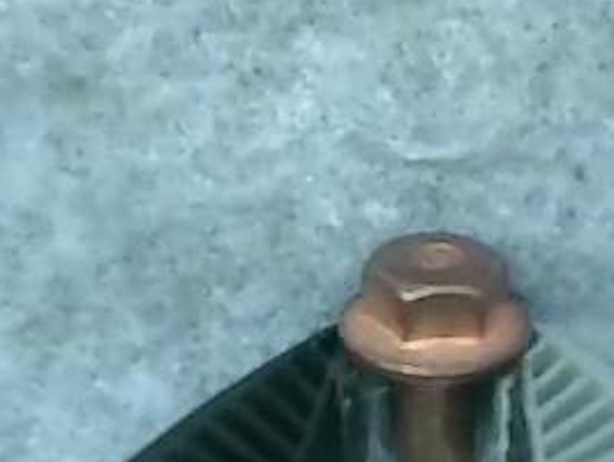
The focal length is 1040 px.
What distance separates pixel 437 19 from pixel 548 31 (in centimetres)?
1.2

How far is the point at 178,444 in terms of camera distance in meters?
0.104

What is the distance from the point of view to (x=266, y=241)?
0.121m

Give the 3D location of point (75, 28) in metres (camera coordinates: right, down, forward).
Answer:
(-0.025, -0.022, 0.116)

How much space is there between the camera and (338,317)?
0.402 feet

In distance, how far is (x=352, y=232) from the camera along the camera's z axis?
0.389ft

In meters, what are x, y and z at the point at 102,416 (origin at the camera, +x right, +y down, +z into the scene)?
(-0.025, 0.023, 0.133)

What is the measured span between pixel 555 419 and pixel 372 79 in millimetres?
40

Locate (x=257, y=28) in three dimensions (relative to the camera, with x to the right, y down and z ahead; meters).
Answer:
(-0.005, -0.022, 0.112)

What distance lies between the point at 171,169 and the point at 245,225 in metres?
0.010

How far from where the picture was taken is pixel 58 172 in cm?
12.2

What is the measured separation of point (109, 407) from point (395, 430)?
3.7 cm

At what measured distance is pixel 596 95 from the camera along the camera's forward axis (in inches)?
4.23

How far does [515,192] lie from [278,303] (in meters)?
0.031

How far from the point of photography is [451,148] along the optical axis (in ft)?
0.369

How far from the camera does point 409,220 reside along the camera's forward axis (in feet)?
0.382

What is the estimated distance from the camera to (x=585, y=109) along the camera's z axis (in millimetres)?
108
